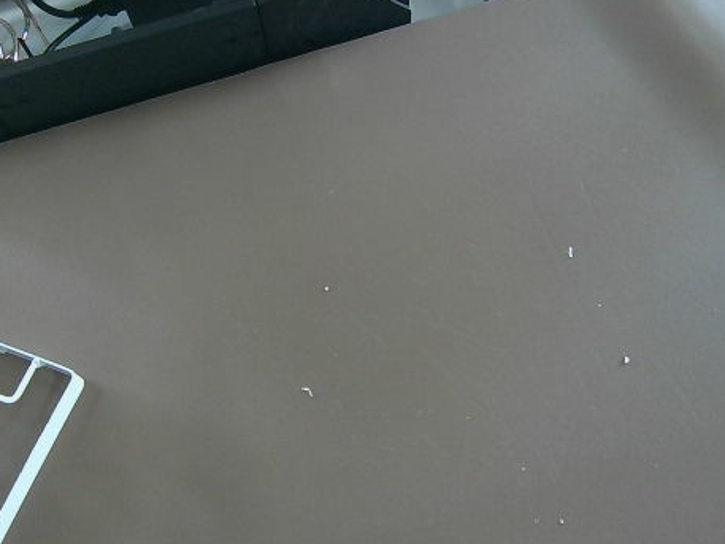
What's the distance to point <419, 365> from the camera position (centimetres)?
41.5

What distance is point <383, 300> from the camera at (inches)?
17.0

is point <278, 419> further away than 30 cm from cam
Yes.

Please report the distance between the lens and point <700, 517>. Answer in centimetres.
37.4

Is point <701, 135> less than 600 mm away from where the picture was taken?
Yes.

